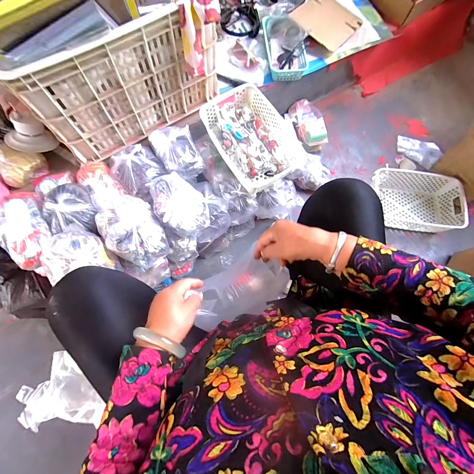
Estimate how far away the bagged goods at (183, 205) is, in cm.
66.4
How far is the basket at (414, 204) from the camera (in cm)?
88.5
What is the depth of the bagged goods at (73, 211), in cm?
62.1
